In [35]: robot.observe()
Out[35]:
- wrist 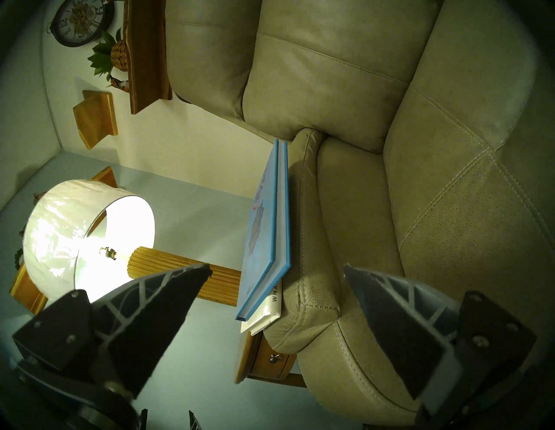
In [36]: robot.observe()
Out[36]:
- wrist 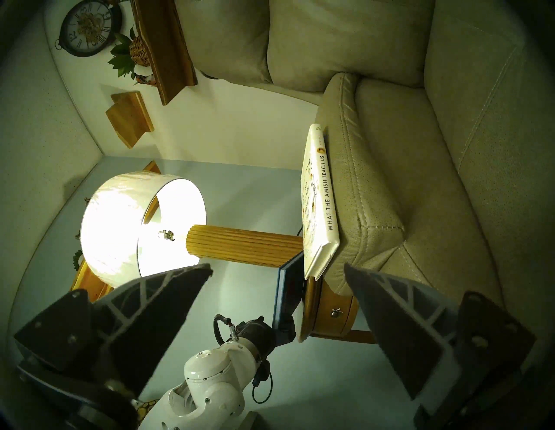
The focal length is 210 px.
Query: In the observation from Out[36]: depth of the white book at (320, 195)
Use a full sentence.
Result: The distance from the camera to the white book at (320, 195) is 23.1 cm.
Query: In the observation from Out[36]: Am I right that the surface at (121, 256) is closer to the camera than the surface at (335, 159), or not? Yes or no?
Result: No.
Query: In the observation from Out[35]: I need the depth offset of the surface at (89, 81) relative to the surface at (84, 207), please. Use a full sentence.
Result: From the viewpoint, the surface at (89, 81) is farther than the surface at (84, 207) by approximately 50.1 cm.
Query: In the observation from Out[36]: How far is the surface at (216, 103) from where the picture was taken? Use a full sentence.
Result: Seen from the camera, the surface at (216, 103) lies at a depth of 121.0 cm.
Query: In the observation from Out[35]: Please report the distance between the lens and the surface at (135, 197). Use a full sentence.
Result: The camera's distance to the surface at (135, 197) comes out to 70.7 cm.
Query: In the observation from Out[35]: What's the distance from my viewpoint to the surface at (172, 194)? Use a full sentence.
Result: Relative to the camera, the surface at (172, 194) sits at a depth of 143.2 cm.
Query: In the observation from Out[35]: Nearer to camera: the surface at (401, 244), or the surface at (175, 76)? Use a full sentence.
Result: Depth-wise, of the surface at (401, 244) and the surface at (175, 76), the nearer is the surface at (401, 244).
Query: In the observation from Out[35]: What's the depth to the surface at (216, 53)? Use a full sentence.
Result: Seen from the camera, the surface at (216, 53) lies at a depth of 47.5 cm.
